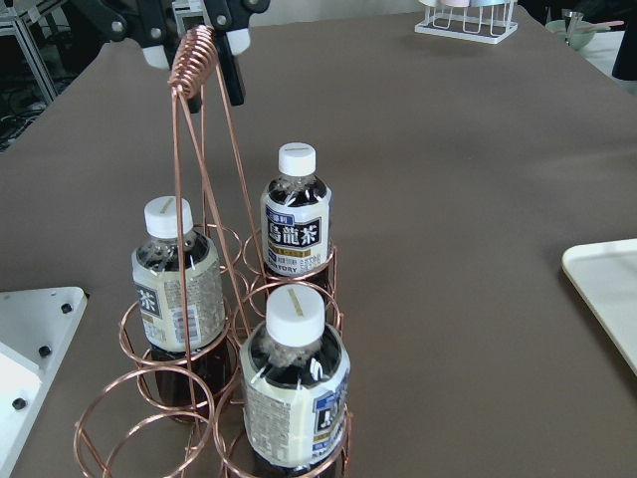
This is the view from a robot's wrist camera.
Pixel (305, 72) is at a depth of one hundred seven centimetres.
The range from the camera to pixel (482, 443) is thirty-nine centimetres.
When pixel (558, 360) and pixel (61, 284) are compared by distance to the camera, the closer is pixel (558, 360).
